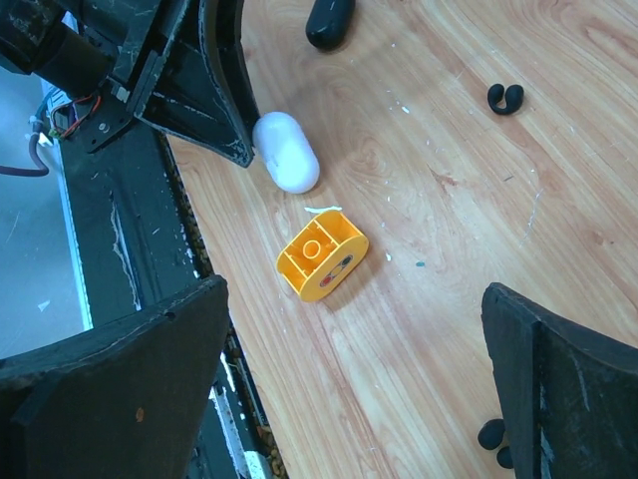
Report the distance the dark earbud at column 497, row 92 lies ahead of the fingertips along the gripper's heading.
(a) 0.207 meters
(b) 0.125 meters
a
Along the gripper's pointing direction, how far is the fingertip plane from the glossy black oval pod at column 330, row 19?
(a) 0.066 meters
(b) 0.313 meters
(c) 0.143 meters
b
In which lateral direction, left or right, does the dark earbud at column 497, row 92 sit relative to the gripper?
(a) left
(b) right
b
